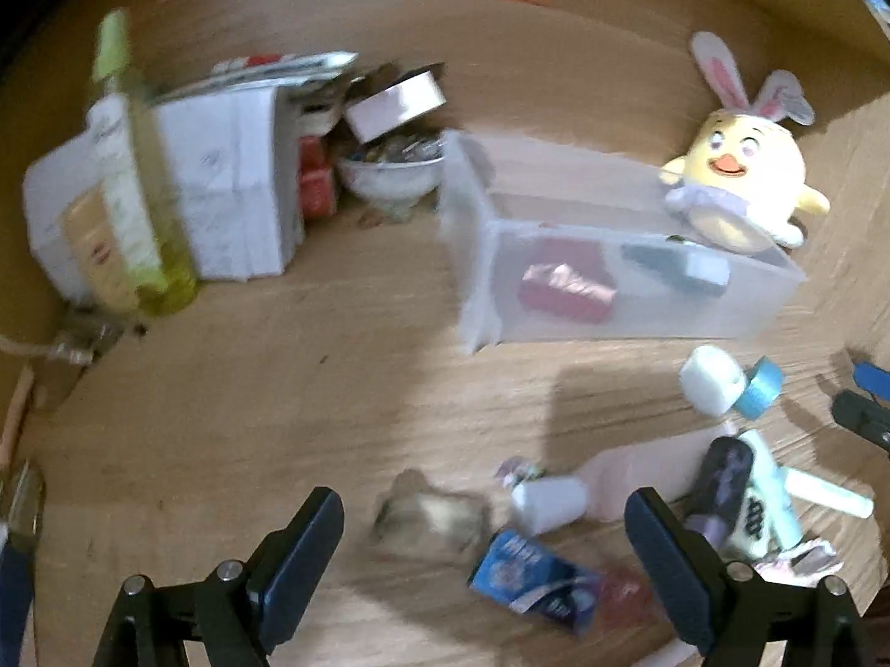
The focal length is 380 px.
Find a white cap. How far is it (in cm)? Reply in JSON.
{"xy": [547, 503], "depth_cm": 13.4}
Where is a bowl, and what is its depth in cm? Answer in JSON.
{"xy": [392, 187], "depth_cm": 26.3}
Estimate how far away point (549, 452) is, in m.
0.173
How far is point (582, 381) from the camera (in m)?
0.204
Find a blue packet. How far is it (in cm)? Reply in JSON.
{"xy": [520, 573], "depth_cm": 12.8}
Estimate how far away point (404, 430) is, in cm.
17.0
